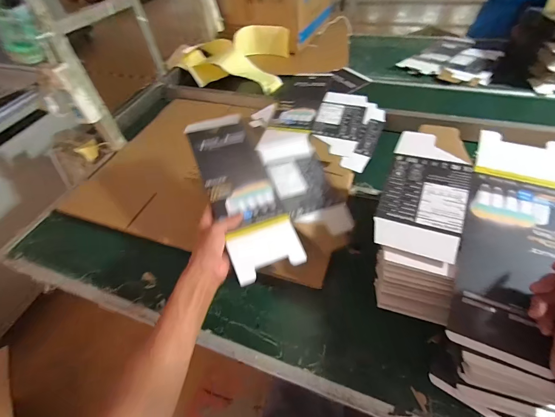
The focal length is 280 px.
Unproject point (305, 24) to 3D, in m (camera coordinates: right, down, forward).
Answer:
(0.106, -0.691, 1.066)

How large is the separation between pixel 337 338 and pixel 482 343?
0.192m

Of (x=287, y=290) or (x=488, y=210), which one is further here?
(x=287, y=290)

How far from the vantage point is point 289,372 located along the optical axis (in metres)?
0.429

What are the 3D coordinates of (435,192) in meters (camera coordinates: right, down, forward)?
(0.242, -0.024, 0.433)

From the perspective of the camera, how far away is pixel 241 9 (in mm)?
1049

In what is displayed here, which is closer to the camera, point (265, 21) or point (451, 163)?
point (451, 163)

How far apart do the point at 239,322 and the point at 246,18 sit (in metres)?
1.083

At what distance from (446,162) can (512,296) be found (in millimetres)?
208

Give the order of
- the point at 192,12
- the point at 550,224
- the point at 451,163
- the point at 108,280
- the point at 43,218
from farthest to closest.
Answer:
the point at 192,12 > the point at 43,218 > the point at 108,280 > the point at 451,163 > the point at 550,224

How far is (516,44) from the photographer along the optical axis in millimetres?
976

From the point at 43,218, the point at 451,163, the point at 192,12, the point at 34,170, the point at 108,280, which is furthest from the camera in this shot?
the point at 34,170

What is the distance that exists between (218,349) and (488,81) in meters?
1.058

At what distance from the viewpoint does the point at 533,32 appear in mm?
889

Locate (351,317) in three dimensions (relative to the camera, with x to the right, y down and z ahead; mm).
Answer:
(121, 179, 466)

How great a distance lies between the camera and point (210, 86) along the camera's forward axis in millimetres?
1009

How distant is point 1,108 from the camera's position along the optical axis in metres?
1.092

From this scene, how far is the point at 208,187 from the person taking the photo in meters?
0.506

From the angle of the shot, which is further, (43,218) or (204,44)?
(204,44)

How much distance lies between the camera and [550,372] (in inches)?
12.39

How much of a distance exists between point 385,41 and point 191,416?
1590 millimetres

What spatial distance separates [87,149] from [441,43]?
50.02 inches

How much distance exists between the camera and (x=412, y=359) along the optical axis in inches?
16.68
